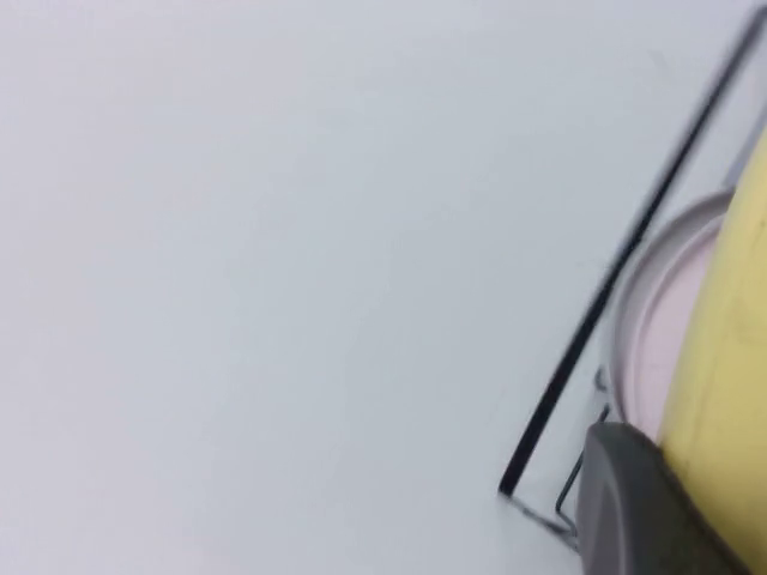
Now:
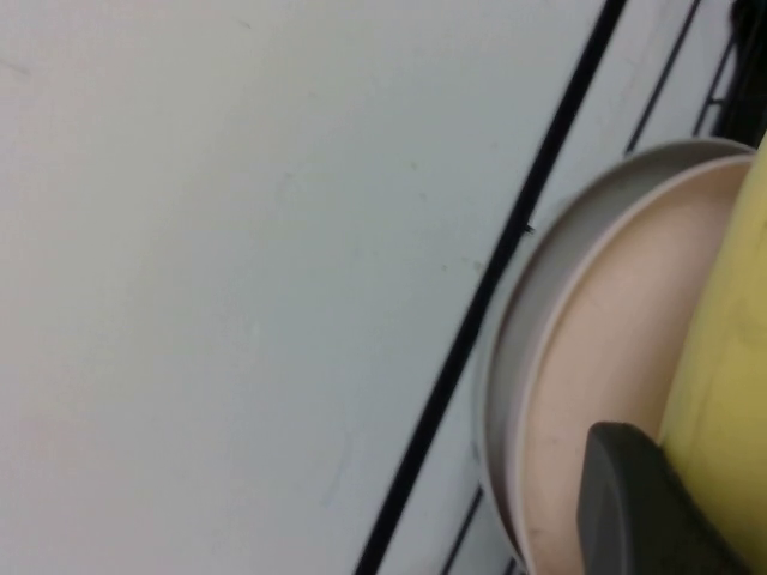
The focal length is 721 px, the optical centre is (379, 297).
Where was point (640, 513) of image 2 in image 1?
on the gripper
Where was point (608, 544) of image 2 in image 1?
on the gripper
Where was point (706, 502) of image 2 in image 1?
on the gripper
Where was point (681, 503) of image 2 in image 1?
on the gripper
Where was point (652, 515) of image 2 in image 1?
on the gripper
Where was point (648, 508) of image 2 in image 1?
on the gripper
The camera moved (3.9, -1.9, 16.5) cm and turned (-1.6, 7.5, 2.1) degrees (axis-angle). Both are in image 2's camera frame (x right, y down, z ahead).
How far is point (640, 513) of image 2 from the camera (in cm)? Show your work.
Match in image 1: it moves with the camera, so can't triangulate
Depth by eye ≈ 8.4 cm
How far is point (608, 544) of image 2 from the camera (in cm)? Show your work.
Match in image 1: it moves with the camera, so can't triangulate
Depth by eye ≈ 9.6 cm
